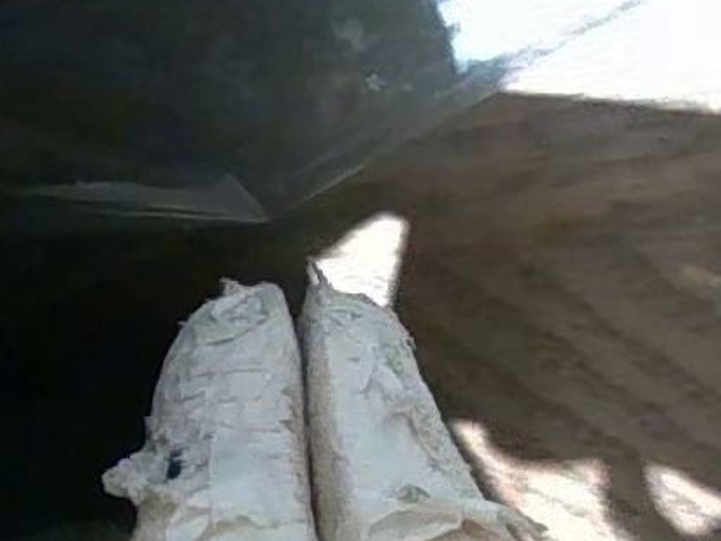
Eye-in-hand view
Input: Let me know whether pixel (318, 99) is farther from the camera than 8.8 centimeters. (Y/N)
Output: Y
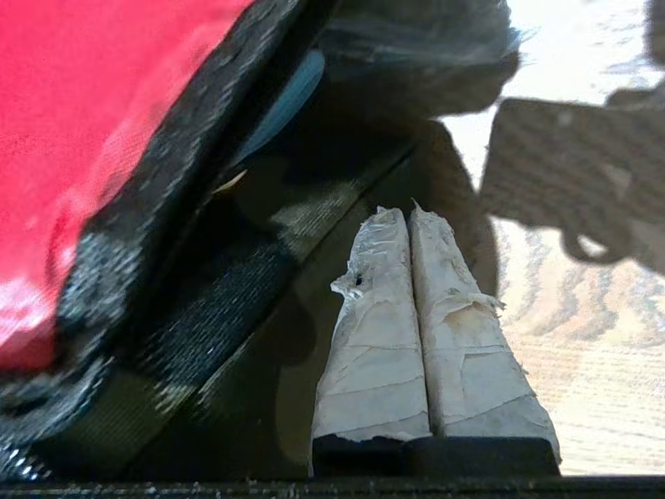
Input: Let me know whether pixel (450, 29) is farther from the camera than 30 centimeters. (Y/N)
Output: N
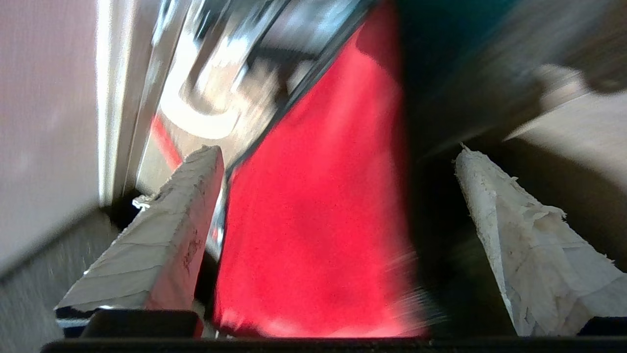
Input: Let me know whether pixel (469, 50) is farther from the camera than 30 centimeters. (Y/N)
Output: N
